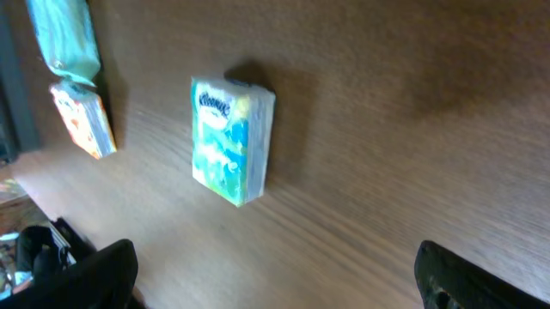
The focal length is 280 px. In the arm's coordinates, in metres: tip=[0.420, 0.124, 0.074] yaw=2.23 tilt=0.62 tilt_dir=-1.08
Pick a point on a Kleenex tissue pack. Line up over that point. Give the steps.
Kleenex tissue pack: pixel (234, 106)
Going straight down, the gripper lands at: (354, 178)
Error right in the picture ≈ -0.063 m
Error up in the picture ≈ 0.038 m
Picture right, in the arm's axes = (cos(yaw), sin(yaw)) = (cos(2.23), sin(2.23)) = (-0.612, 0.790)
Picture up, in the arm's axes = (-sin(yaw), cos(yaw)) = (-0.790, -0.612)
Move = error right × picture right + error up × picture up = -0.063 × (-0.612, 0.790) + 0.038 × (-0.790, -0.612) = (0.009, -0.073) m
New position = tip + move = (0.420, 0.124) + (0.009, -0.073) = (0.429, 0.051) m
Distance to move = √(0.009² + (-0.073)²) = 0.074 m
Lined up before moving (within 0.02 m)? 0.074 ≥ 0.02, so no
